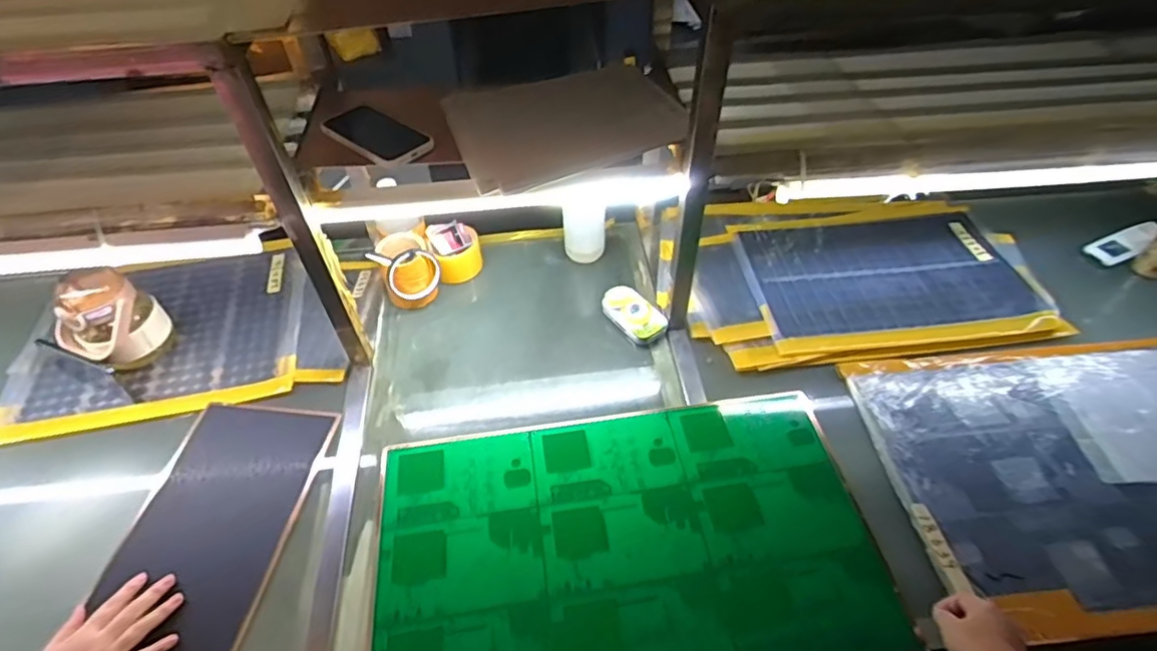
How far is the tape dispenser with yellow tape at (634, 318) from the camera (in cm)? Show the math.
Endpoints: (607, 290), (658, 338)
Physical span: about 12.3 cm
Span in pixels = sqrt((658 - 607)^2 + (338 - 290)^2) = 70 px
Focal length: about 590 px
Depth = focal length * physical span / span in pixels = 590 * 12.3 / 70 = 103.7 cm
